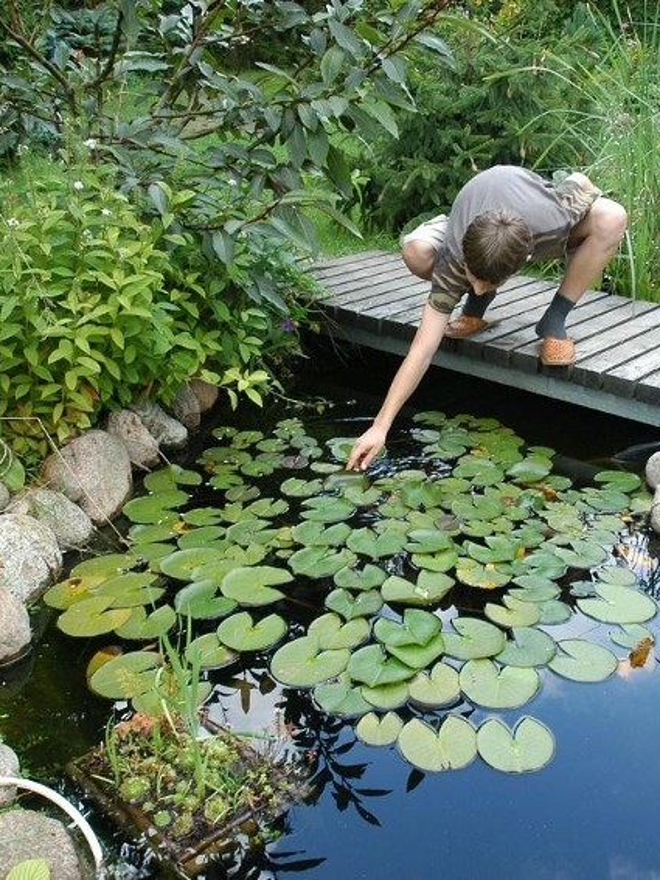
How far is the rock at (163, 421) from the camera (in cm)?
378.7
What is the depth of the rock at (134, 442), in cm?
359.0
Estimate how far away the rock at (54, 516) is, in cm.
314.6
